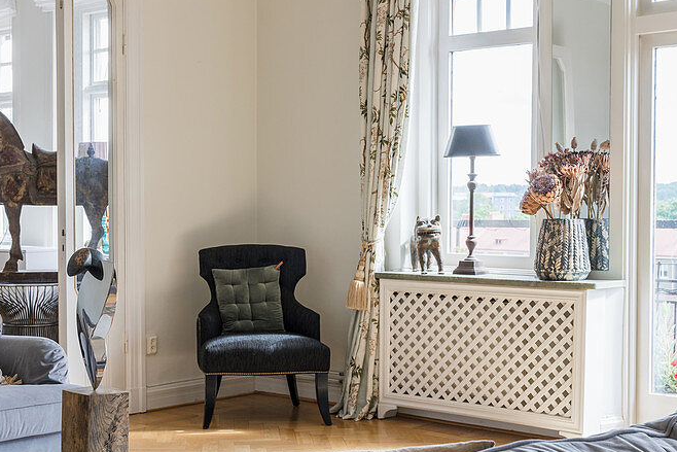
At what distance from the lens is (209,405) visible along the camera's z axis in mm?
5129

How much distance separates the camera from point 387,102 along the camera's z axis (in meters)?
5.49

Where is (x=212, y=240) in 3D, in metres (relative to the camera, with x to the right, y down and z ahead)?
(-0.77, 0.09, 5.97)

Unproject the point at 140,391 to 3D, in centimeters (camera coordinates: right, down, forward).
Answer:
(-112, 94, 551)

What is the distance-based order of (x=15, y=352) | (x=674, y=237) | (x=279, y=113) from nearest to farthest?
(x=15, y=352)
(x=674, y=237)
(x=279, y=113)

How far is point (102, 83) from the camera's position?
5.31 m

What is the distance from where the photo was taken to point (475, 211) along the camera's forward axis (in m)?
5.54

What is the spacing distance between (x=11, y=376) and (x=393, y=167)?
96.6 inches

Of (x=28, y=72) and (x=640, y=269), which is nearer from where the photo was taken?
(x=640, y=269)

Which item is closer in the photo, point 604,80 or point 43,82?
point 604,80

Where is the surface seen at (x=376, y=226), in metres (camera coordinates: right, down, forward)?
(0.20, 0.00, 5.48)

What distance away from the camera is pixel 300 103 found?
19.8ft

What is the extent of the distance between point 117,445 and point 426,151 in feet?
11.1

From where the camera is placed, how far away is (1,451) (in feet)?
11.4

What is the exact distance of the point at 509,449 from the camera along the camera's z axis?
1.18 metres

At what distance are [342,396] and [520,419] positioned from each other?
114 cm

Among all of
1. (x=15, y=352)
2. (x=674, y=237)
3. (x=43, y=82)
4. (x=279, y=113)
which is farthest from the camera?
(x=43, y=82)

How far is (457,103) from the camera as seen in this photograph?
565 centimetres

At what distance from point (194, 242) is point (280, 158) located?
771 millimetres

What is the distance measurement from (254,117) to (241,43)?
0.47m

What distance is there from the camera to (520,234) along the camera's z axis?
5381mm

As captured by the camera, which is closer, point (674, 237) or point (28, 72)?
point (674, 237)

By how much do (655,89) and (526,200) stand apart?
32.3 inches
